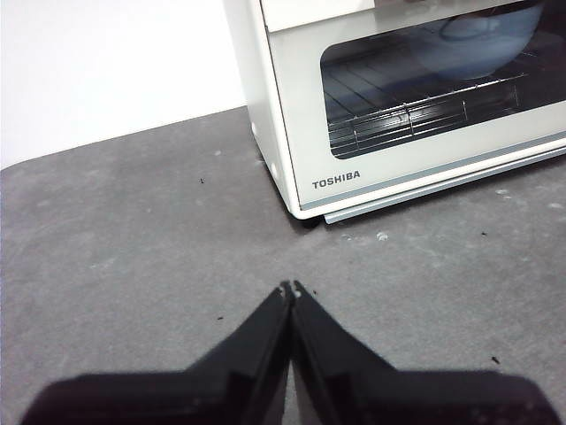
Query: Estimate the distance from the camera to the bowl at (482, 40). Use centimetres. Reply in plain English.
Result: It's roughly 30.7 cm from the lens.
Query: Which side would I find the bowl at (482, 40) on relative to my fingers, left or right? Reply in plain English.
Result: That's right.
